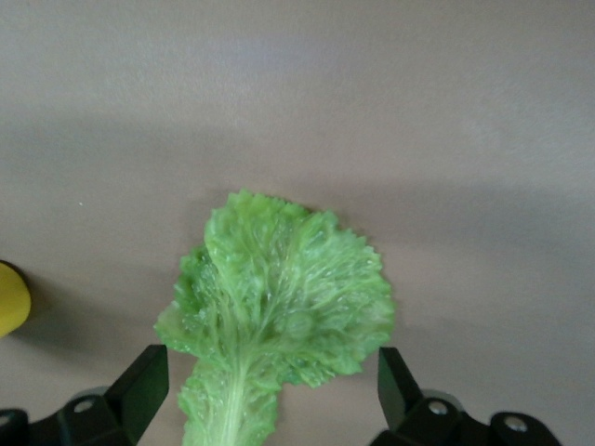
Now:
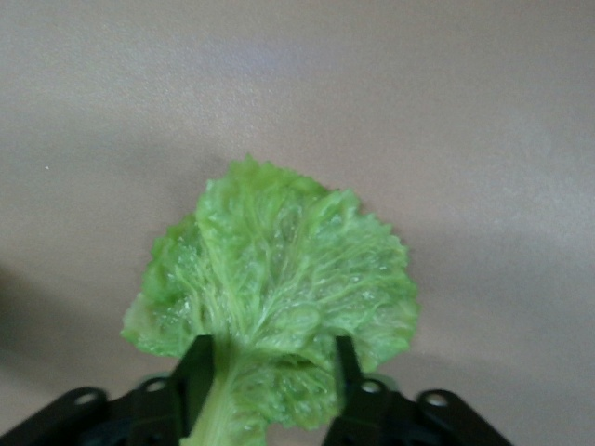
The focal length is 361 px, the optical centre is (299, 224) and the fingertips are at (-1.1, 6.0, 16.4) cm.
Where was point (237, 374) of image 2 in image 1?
[249, 366]
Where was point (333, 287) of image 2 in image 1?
[322, 294]
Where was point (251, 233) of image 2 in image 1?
[250, 252]
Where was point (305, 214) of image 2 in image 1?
[295, 234]
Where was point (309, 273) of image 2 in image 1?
[301, 283]
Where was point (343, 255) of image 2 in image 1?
[328, 265]
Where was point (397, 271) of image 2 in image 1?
[374, 275]
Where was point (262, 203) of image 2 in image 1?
[258, 228]
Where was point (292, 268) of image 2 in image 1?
[287, 280]
